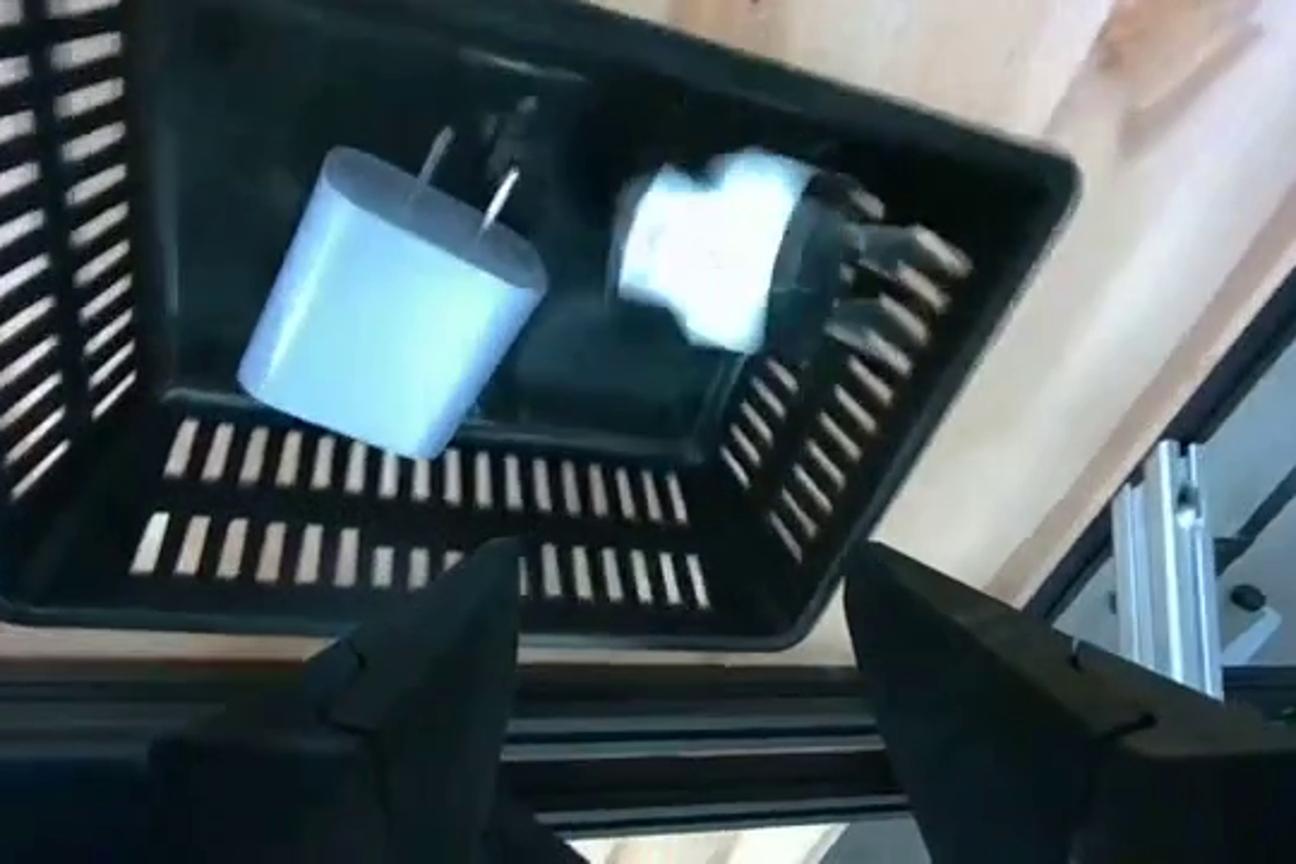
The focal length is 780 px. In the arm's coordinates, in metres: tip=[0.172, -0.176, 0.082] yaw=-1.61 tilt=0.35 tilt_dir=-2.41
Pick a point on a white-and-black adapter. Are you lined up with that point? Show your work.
White-and-black adapter: at (730, 241)
Going straight down, the gripper lands at: (574, 330)
Gap right in the picture ≈ 0.022 m
Gap up in the picture ≈ 0.030 m
Picture right, in the arm's axes = (cos(yaw), sin(yaw)) = (cos(-1.61), sin(-1.61)) = (-0.039, -0.999)
Picture up, in the arm's axes = (-sin(yaw), cos(yaw)) = (0.999, -0.039)
Move = gap right × picture right + gap up × picture up = 0.022 × (-0.039, -0.999) + 0.030 × (0.999, -0.039) = (0.029, -0.023) m
Target = tip + move = (0.172, -0.176) + (0.029, -0.023) = (0.201, -0.199) m
Length of the move = √(0.029² + (-0.023)²) = 0.037 m
Lined up (within 0.02 m)? 0.037 ≥ 0.02, so no
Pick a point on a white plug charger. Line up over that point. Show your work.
White plug charger: at (382, 303)
Going straight down, the gripper lands at: (574, 330)
Gap right in the picture ≈ -0.038 m
Gap up in the picture ≈ 0.022 m
Picture right, in the arm's axes = (cos(yaw), sin(yaw)) = (cos(-1.61), sin(-1.61)) = (-0.039, -0.999)
Picture up, in the arm's axes = (-sin(yaw), cos(yaw)) = (0.999, -0.039)
Move = gap right × picture right + gap up × picture up = -0.038 × (-0.039, -0.999) + 0.022 × (0.999, -0.039) = (0.023, 0.037) m
Target = tip + move = (0.172, -0.176) + (0.023, 0.037) = (0.195, -0.139) m
Length of the move = √(0.023² + 0.037²) = 0.044 m
Lined up before the move (within 0.02 m)? 0.044 ≥ 0.02, so no
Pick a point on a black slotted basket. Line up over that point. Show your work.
Black slotted basket: at (58, 519)
Going straight down, the gripper lands at: (574, 330)
Gap right in the picture ≈ -0.098 m
Gap up in the picture ≈ -0.008 m
Picture right, in the arm's axes = (cos(yaw), sin(yaw)) = (cos(-1.61), sin(-1.61)) = (-0.039, -0.999)
Picture up, in the arm's axes = (-sin(yaw), cos(yaw)) = (0.999, -0.039)
Move = gap right × picture right + gap up × picture up = -0.098 × (-0.039, -0.999) + (-0.008) × (0.999, -0.039) = (-0.004, 0.098) m
Target = tip + move = (0.172, -0.176) + (-0.004, 0.098) = (0.168, -0.078) m
Length of the move = √((-0.004)² + 0.098²) = 0.098 m
Lined up before the move (within 0.02 m)? 0.098 ≥ 0.02, so no
